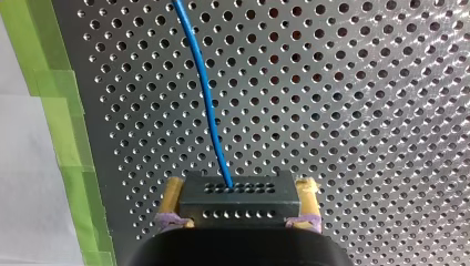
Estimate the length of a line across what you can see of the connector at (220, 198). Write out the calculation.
Real size ≈ 4.2 cm
Edges: (179, 198), (297, 198)
Size in the image = 297 - 179 = 118 px
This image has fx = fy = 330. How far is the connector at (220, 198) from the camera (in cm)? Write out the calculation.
Depth = focal length × real size / size in the image = 330 × 4.2 / 118 = 11.7 cm
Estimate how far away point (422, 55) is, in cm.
30.4
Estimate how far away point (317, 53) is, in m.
0.312
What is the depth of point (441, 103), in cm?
32.4
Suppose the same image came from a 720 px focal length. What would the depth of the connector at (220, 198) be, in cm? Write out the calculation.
Depth = focal length × real size / size in the image = 720 × 4.2 / 118 = 25.6 cm
